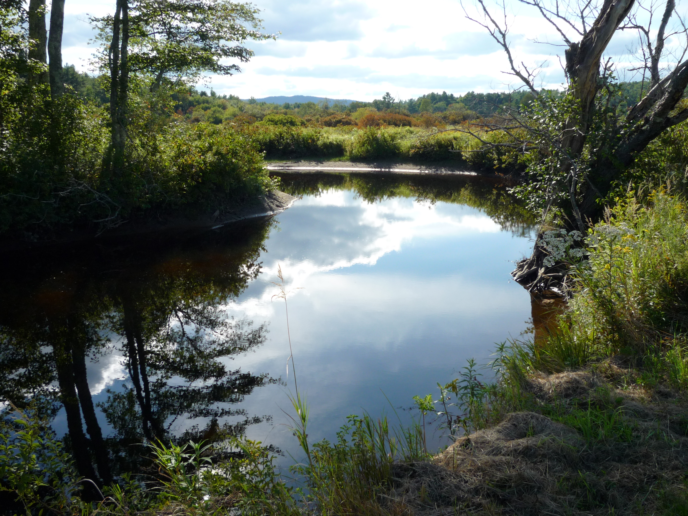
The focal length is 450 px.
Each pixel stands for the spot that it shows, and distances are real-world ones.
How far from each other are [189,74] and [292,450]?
1279 centimetres

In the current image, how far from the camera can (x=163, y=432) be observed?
409cm

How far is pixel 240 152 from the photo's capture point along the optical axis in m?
13.6

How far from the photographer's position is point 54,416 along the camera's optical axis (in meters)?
4.30

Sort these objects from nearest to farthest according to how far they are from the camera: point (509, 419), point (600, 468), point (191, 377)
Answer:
point (600, 468) < point (509, 419) < point (191, 377)

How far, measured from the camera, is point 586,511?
2584mm

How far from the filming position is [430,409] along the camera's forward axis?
381cm

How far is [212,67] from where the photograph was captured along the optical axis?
44.4ft

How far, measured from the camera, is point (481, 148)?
708cm

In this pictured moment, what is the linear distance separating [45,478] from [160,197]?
8.80 m

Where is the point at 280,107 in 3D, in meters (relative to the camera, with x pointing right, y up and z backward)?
(-10.67, 25.33, -75.00)

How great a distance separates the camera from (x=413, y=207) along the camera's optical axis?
15.9 metres

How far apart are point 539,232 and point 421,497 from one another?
6446 millimetres

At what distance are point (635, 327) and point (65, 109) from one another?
10538 mm

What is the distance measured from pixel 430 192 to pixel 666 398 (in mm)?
16115

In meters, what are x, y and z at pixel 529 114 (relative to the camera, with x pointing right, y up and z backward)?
(3.19, 2.47, -7.68)

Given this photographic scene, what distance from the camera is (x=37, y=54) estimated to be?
34.5ft

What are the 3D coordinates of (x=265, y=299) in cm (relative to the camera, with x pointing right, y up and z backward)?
(-135, -71, -766)

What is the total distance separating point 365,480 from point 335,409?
1556 mm

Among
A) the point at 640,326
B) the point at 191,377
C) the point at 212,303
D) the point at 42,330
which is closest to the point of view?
the point at 640,326

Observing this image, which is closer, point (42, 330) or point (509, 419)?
point (509, 419)

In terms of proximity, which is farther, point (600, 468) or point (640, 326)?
point (640, 326)

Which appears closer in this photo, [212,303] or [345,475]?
[345,475]
